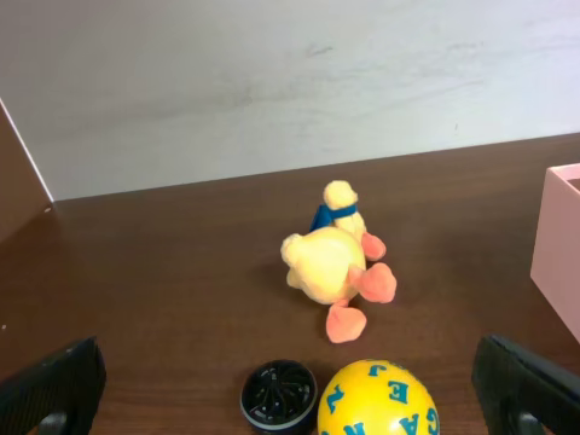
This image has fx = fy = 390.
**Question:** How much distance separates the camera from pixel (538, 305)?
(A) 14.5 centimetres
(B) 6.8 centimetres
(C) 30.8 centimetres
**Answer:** C

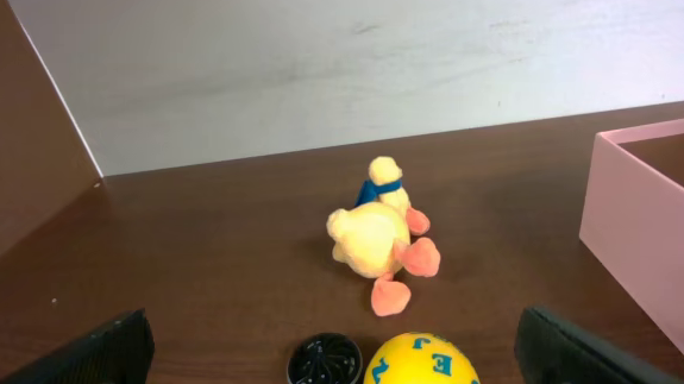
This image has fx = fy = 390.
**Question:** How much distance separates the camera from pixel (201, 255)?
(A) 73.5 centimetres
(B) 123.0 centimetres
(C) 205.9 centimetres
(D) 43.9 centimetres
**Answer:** D

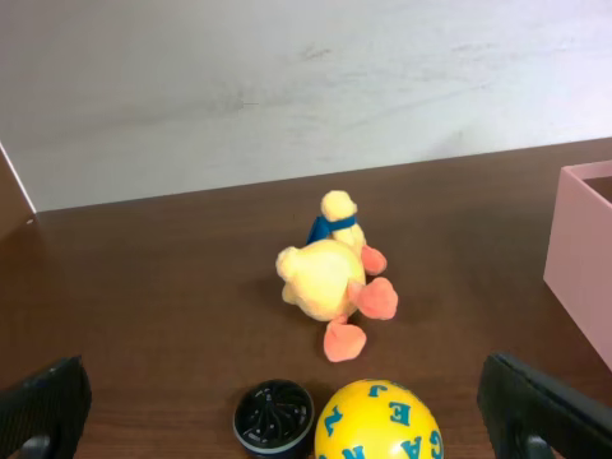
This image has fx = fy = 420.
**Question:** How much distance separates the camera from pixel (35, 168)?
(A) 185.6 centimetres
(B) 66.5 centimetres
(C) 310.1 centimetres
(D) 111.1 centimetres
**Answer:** B

